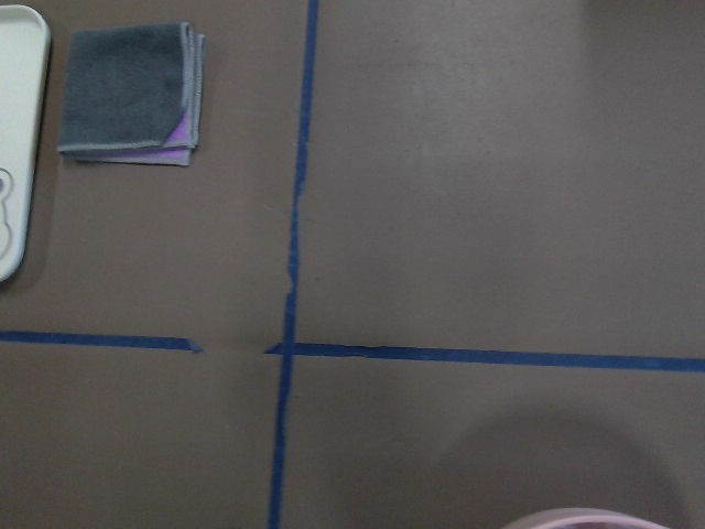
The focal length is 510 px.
Find the depth of the spot at (111, 114). No need to be exact. Tell me briefly. -> From where the picture was taken, the spot at (111, 114) is about 455 millimeters away.
Find the depth of the spot at (531, 505). No need to be exact. Tell me briefly. -> From where the picture was taken, the spot at (531, 505) is about 383 millimeters away.
Find the depth of the spot at (220, 317). No need to be exact. Tell me briefly. -> From where the picture was taken, the spot at (220, 317) is about 429 millimeters away.
Find the depth of the spot at (224, 425). No need to be exact. Tell me briefly. -> From where the picture was taken, the spot at (224, 425) is about 417 millimeters away.
Find the depth of the spot at (535, 492). No need to be exact. Tell me briefly. -> From where the picture was taken, the spot at (535, 492) is about 384 millimeters away.
Find the depth of the spot at (376, 306). No need to be exact. Tell me briefly. -> From where the picture was taken, the spot at (376, 306) is about 415 millimeters away.
The spot at (562, 461) — depth? No need to be exact. Tell me briefly. -> The spot at (562, 461) has a depth from the camera of 385 millimeters.
